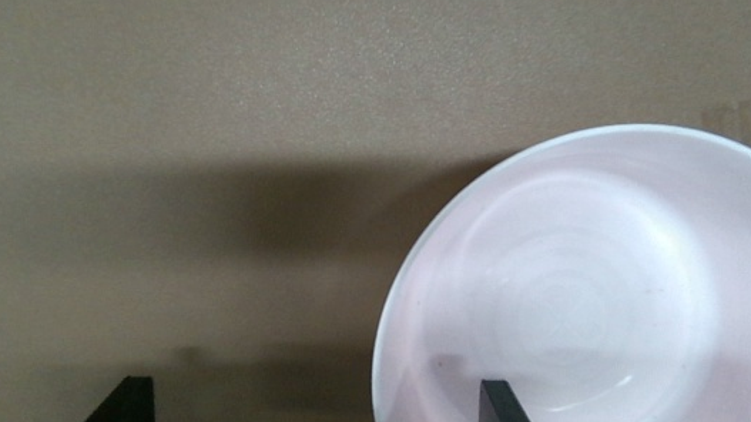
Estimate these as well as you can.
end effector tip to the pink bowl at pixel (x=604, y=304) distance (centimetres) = 9
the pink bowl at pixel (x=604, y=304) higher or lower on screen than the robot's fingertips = higher
